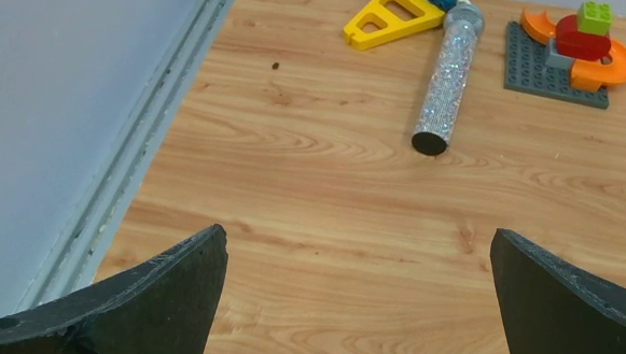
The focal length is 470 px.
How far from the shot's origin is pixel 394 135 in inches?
20.13

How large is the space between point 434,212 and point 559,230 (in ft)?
0.414

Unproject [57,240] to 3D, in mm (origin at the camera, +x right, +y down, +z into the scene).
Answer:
(-253, 64, 490)

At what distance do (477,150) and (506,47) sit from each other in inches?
7.15

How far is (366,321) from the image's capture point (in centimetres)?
39.1

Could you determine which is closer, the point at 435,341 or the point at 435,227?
the point at 435,341

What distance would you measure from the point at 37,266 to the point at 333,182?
0.294m

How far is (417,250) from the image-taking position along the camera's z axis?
0.429 metres

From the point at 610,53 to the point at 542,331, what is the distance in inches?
23.03

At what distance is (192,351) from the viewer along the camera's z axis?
0.397 feet

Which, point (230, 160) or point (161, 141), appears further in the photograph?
point (161, 141)

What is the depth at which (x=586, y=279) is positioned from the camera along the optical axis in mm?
96

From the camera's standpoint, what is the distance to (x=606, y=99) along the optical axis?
53.4 cm

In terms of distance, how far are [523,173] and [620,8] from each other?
1.196 feet

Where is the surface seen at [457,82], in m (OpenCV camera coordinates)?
(0.162, -0.106, 0.508)

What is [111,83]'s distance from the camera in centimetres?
54.0

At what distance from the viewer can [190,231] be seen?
44.4cm

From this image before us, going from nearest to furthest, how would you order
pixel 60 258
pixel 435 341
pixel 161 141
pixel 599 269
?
pixel 435 341 < pixel 599 269 < pixel 60 258 < pixel 161 141

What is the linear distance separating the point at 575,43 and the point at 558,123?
100 millimetres

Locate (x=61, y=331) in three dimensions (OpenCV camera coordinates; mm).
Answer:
(-37, 23, 73)

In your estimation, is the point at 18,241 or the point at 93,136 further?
the point at 93,136

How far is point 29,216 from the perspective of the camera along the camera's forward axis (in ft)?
1.485

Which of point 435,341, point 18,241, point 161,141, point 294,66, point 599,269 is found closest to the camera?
point 435,341
